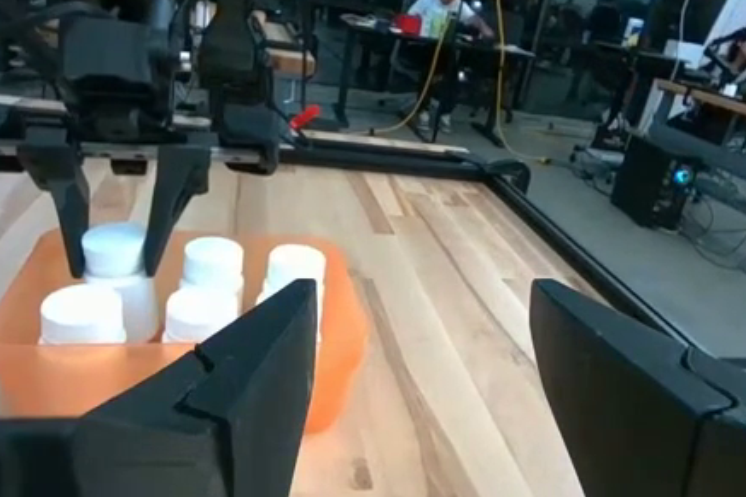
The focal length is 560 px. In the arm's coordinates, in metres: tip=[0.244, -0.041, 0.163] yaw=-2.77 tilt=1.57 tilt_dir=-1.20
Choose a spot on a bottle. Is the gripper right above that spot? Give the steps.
Bottle: at (111, 243)
Going straight down, the gripper lands: below the image
Error right in the image ~ -0.154 m
Error up in the image ~ 0.193 m
Image right, in the arm's axes = (cos(yaw), sin(yaw)) = (cos(-2.77), sin(-2.77)) = (-0.932, -0.363)
Image up, in the arm's axes = (-sin(yaw), cos(yaw)) = (0.363, -0.932)
Move = error right * image right + error up * image up = -0.154 * (-0.932, -0.363) + 0.193 * (0.363, -0.932) = (0.214, -0.124) m
Target = tip + move = (0.244, -0.041) + (0.214, -0.124) = (0.458, -0.165) m
Length of the move = sqrt(0.214**2 + (-0.124)**2) = 0.247 m
Lined up (within 0.02 m)? 0.247 >= 0.02, so no
